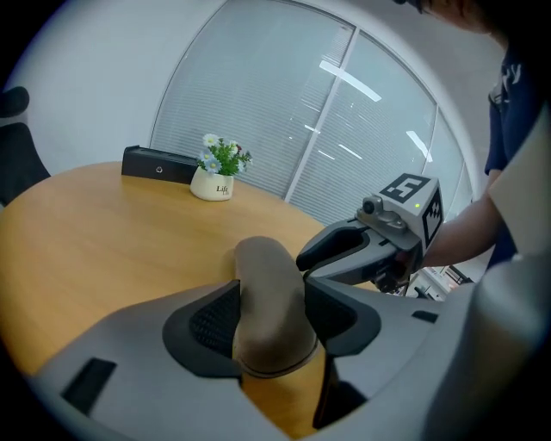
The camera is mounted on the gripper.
**Question:** Give the depth of the black box seen at column 158, row 164 relative to the camera.
**Answer:** approximately 30.0 cm

**Question:** distance the point at column 324, row 148 and the black box seen at column 158, row 164
**Answer:** approximately 85.6 cm

**Question:** Tell me the distance from the viewpoint to the point at column 284, row 127.
**Answer:** approximately 70.7 cm

**Question:** Please report the distance between the lens and the point at column 324, row 148.
**Answer:** approximately 74.9 cm

**Question:** So how far away from us is the point at column 301, row 110 in this picture?
**Answer:** approximately 66.5 cm

